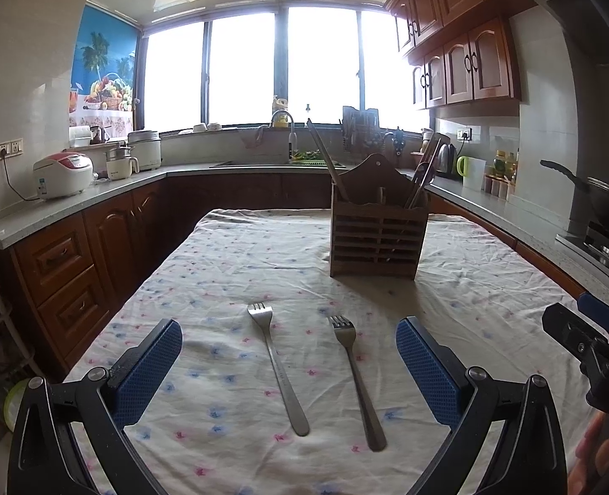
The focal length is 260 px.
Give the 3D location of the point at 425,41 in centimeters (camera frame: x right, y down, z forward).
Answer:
(78.2, -126.8, 109.6)

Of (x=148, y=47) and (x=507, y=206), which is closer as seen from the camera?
(x=507, y=206)

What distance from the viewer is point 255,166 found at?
1408 mm

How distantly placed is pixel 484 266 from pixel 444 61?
1.428m

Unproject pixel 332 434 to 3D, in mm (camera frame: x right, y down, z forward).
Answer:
(24, 144, 161)

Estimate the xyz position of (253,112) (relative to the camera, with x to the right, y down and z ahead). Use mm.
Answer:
(-410, -1122, 1917)

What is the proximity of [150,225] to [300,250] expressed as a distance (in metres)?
1.163

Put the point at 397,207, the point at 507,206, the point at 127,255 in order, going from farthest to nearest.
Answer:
the point at 127,255 → the point at 507,206 → the point at 397,207

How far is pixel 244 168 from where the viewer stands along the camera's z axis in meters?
1.355

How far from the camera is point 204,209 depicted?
1.458 m

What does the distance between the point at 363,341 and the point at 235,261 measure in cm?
25.6

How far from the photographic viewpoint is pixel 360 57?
5.587 ft

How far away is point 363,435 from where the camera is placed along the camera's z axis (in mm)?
160

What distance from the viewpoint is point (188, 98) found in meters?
1.834

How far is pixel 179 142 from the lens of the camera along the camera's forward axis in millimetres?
1825

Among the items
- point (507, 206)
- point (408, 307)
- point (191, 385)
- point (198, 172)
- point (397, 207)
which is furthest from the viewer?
point (198, 172)

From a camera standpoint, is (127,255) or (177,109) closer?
(127,255)

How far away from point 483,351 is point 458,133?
6.149 feet

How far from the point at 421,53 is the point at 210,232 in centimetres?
184.9

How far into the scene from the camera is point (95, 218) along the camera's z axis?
81.2 cm

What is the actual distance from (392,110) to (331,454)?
228.5 cm

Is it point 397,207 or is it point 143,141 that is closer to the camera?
point 397,207

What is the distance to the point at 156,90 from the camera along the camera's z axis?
5.810 feet
